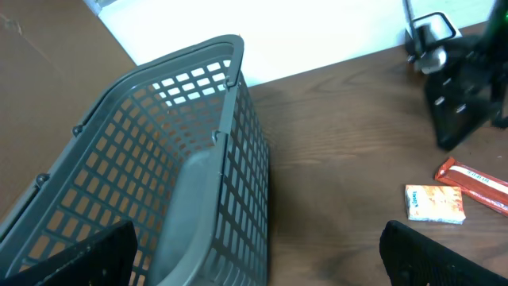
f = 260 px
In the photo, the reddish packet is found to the right of the gripper.
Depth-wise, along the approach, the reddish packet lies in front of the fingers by 24 centimetres.
